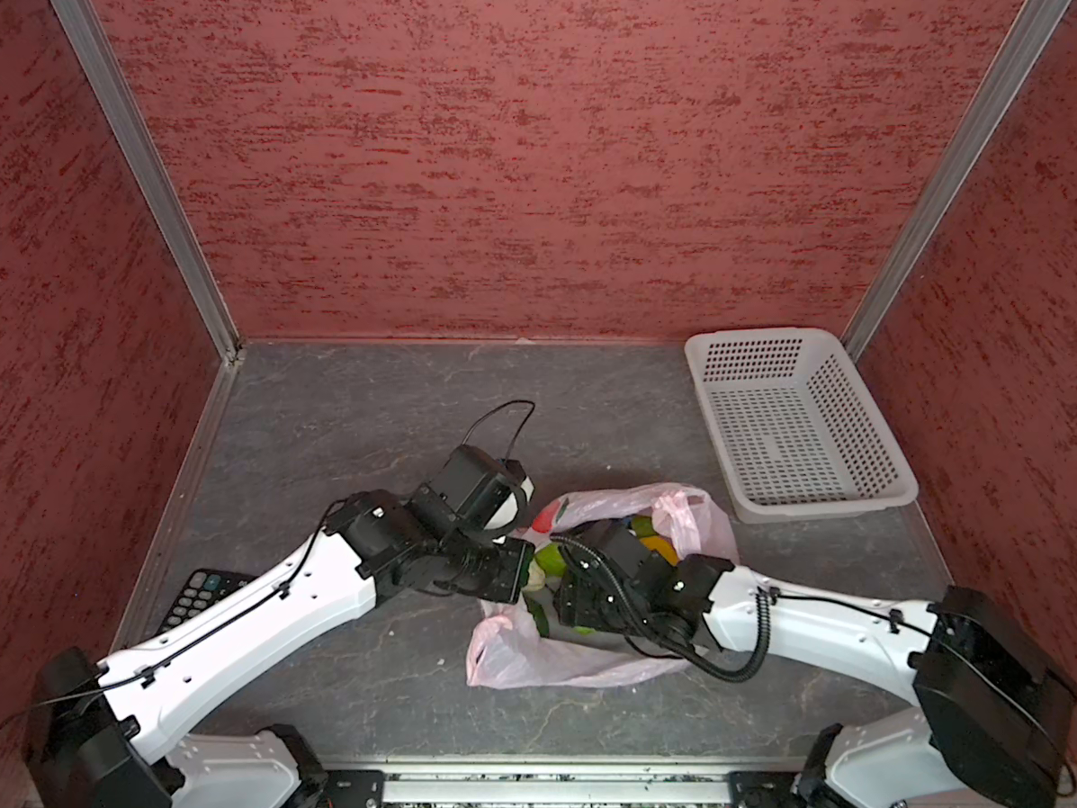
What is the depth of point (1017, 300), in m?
0.879
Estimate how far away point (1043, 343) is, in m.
0.831
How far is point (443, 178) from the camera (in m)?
0.998
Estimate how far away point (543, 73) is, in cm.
87.6
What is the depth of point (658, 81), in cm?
88.8
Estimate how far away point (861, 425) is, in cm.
102.8
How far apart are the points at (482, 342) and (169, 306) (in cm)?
54.6
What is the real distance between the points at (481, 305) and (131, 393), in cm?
58.5
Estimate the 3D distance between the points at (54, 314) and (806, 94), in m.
1.029
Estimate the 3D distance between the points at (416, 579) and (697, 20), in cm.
76.7
